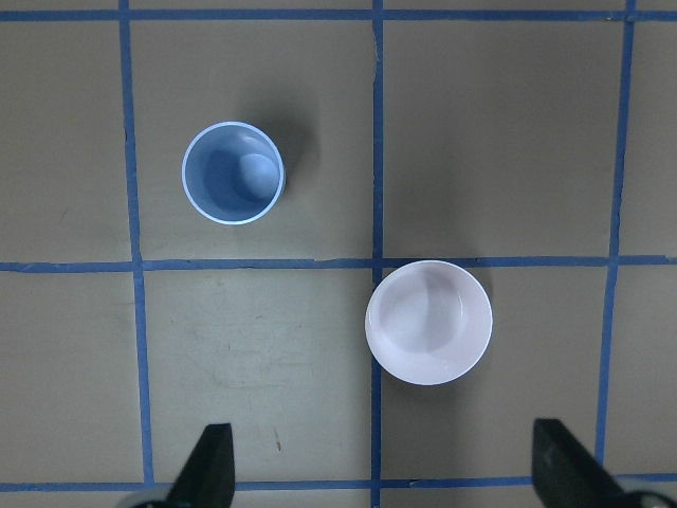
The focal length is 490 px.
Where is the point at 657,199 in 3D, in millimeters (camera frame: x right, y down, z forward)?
(317, -57, 491)

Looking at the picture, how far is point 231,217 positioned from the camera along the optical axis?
0.409 metres

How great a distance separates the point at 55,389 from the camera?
1.658 ft

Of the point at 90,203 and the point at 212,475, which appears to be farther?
the point at 90,203

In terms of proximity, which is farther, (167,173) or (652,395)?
(652,395)

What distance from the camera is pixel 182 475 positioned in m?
0.116

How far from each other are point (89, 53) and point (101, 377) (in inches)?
12.60

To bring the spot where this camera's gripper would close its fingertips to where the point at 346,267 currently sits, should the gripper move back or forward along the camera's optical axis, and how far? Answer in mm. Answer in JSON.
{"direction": "forward", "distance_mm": 335}

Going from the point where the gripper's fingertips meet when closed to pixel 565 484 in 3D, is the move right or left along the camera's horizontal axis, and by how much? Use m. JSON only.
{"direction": "right", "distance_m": 0.044}

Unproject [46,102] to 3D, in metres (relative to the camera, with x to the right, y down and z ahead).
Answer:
(-0.284, -0.148, 0.470)

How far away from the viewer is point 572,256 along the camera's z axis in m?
0.497

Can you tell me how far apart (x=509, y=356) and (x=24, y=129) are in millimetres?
532

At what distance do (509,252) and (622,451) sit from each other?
0.253 meters

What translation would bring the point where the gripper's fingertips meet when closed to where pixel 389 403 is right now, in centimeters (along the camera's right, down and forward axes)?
(3.8, 9.7, 35.3)

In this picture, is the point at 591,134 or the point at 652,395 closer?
the point at 591,134

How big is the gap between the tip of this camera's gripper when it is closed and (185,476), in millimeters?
67

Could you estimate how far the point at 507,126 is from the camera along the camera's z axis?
1.575ft

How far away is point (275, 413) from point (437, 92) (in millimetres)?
363

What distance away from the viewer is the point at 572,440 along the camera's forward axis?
12.9cm

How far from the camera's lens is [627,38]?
472 millimetres

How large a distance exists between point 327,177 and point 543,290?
0.813ft

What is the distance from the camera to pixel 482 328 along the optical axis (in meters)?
0.466

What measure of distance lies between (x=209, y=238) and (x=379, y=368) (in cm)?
21.8

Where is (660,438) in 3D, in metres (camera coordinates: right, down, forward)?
(0.343, 0.196, 0.524)

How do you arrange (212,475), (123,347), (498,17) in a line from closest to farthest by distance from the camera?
1. (212,475)
2. (498,17)
3. (123,347)

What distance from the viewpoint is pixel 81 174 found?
1.571ft

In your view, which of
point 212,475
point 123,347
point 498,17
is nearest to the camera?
point 212,475
